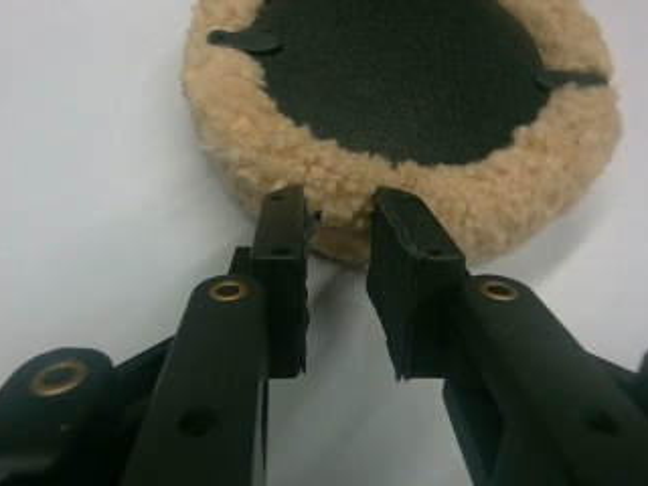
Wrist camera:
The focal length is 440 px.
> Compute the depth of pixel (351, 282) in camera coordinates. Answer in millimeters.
119 millimeters
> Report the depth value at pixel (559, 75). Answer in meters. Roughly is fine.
0.14 meters
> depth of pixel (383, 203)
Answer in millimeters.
98 millimeters
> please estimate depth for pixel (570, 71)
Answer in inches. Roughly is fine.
5 inches
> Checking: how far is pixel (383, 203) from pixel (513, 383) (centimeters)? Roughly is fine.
5 centimeters
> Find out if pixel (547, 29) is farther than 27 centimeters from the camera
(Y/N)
N
